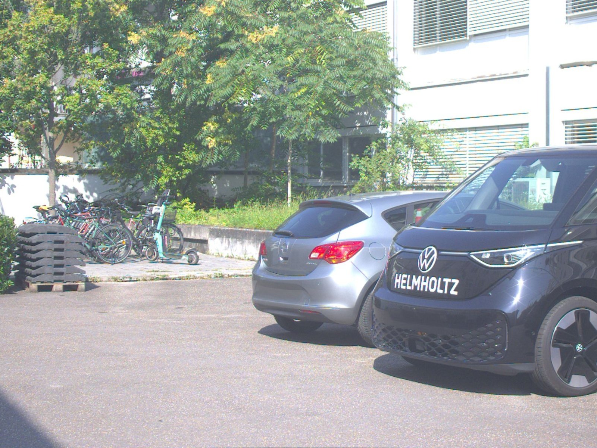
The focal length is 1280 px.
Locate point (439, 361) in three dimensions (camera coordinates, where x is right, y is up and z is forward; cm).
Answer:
(109, -105, 987)

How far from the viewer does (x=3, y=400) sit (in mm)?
8966

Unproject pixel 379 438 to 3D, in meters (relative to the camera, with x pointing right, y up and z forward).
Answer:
(0.50, -1.33, 7.96)

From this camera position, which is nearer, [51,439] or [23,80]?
[51,439]

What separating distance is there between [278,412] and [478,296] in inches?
68.0

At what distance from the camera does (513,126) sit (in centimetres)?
2619

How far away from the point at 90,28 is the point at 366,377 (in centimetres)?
1779

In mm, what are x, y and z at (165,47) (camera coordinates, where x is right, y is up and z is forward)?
(-2844, 3753, 27321)

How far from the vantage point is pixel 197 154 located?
28183 millimetres

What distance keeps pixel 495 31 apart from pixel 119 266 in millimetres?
9528

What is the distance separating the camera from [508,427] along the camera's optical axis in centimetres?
843

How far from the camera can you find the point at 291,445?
7.63 m

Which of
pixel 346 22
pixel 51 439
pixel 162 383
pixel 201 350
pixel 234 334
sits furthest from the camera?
pixel 346 22

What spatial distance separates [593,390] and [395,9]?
2153 cm

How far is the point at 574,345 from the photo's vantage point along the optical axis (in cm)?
941

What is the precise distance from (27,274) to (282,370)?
1015 cm

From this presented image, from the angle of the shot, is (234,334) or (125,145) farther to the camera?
(125,145)

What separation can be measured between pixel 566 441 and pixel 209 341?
5.44 metres

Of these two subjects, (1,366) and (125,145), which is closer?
(1,366)

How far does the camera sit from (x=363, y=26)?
103ft

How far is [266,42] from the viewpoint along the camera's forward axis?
26372 mm

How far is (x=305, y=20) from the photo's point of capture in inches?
1075

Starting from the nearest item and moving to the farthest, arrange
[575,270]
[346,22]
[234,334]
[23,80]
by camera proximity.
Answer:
[575,270]
[234,334]
[23,80]
[346,22]
